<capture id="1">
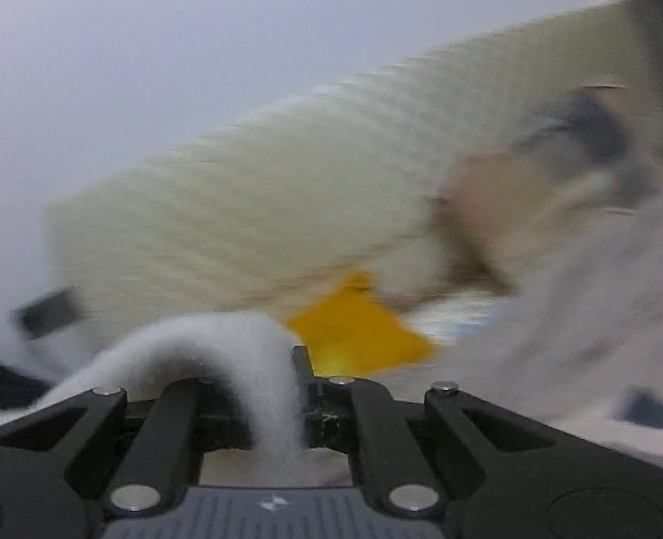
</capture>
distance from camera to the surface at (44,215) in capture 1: 892 mm
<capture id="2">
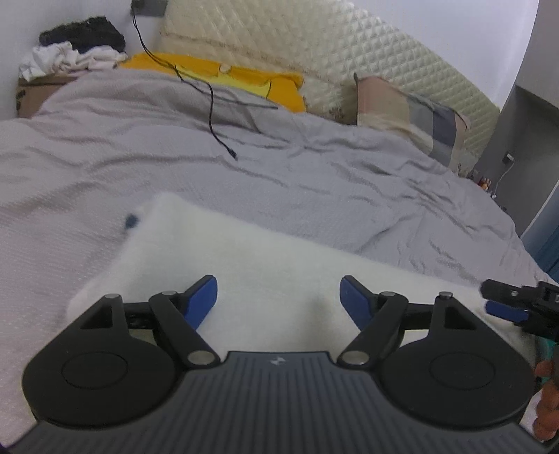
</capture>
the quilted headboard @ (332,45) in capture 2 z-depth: 881 mm
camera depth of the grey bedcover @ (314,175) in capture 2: 513 mm
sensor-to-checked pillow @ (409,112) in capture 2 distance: 926 mm
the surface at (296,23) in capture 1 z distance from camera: 987 mm
